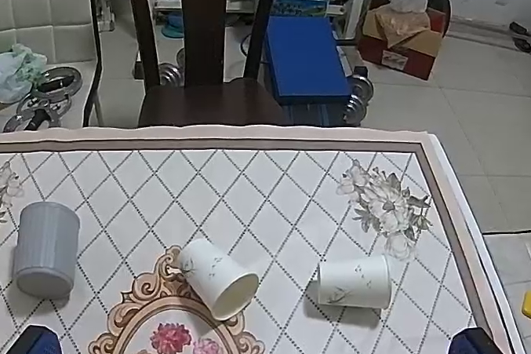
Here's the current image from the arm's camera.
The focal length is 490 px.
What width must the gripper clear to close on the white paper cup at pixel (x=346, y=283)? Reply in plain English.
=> Probably around 0.059m.
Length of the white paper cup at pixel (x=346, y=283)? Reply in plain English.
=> Around 0.091m, longest side.
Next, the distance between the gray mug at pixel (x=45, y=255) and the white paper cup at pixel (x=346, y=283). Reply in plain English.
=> The distance is about 0.367m.
